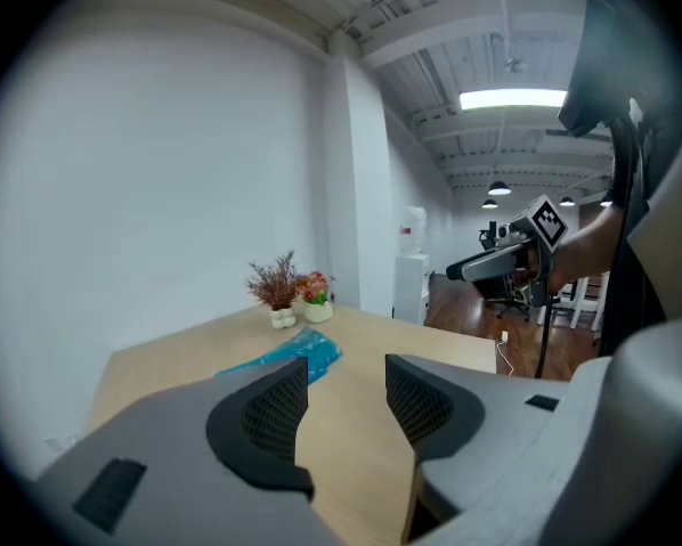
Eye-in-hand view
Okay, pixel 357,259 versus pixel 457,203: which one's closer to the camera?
That's pixel 357,259.
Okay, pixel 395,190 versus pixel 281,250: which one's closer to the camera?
That's pixel 281,250.
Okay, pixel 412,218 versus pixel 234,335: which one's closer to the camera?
That's pixel 234,335.
